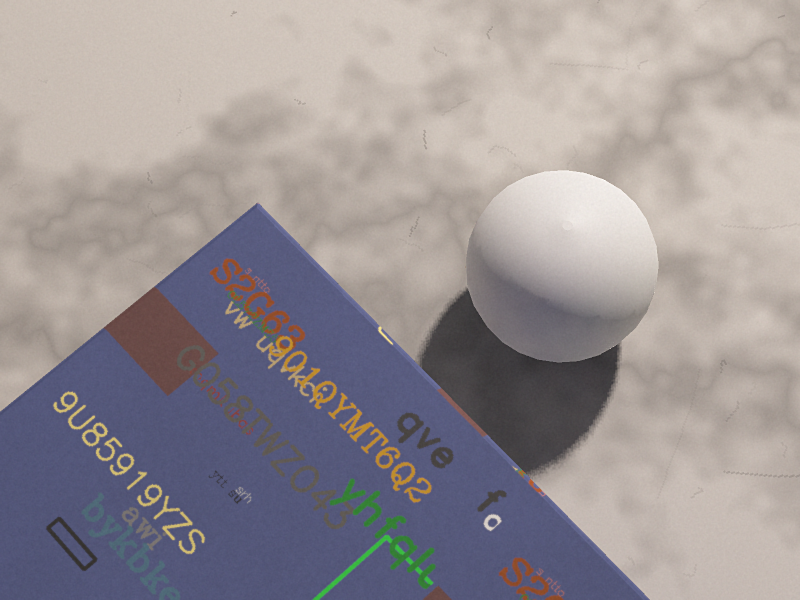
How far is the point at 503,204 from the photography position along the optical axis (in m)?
0.437

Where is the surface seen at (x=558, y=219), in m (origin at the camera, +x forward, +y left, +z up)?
(0.428, -0.034, 0.017)

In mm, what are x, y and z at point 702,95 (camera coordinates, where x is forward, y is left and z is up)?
(487, -74, 50)

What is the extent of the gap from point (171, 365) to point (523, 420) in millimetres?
212

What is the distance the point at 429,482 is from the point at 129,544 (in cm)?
3.7

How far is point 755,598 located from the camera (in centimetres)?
43.9

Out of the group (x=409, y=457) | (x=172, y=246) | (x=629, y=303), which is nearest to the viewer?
(x=409, y=457)

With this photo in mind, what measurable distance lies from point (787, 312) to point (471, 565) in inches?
9.42

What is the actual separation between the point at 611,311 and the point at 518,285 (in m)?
0.021

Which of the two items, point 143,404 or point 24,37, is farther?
point 24,37

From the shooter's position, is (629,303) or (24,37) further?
(24,37)

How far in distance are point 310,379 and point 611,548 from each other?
0.676 ft

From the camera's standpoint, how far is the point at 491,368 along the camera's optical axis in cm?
46.0

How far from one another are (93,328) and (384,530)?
0.234m

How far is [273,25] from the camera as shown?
1.629ft

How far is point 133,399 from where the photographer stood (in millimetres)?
251

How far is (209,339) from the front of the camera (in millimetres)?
254

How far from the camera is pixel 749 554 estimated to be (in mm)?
443

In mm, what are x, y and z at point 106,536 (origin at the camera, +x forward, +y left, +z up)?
(244, 36, -29)

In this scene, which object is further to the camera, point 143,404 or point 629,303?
point 629,303

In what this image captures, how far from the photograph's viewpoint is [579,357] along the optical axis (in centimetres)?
44.0

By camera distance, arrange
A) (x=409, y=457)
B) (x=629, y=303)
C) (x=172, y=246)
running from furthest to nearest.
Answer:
1. (x=172, y=246)
2. (x=629, y=303)
3. (x=409, y=457)

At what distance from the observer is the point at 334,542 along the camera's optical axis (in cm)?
24.3
